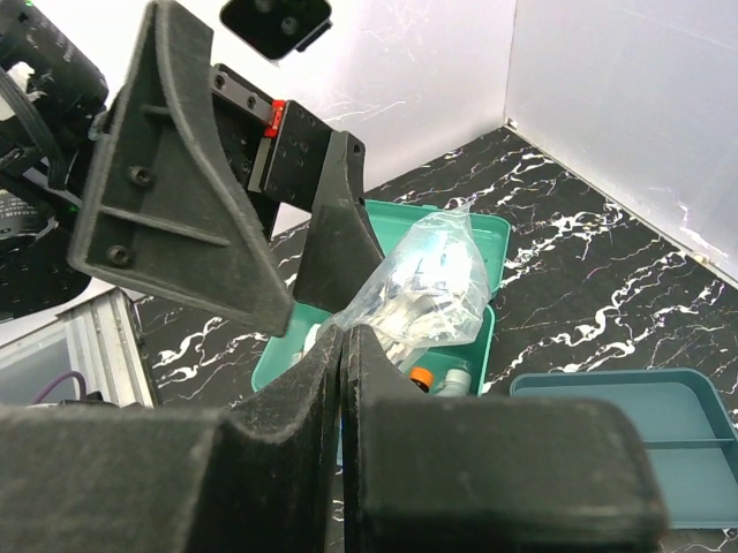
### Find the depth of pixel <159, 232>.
About 16.4 cm.

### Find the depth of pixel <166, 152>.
About 16.4 cm.

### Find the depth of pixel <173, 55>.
About 15.3 cm.

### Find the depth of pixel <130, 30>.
About 48.4 cm.

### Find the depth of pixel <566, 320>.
About 57.6 cm.

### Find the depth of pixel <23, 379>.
About 62.2 cm.

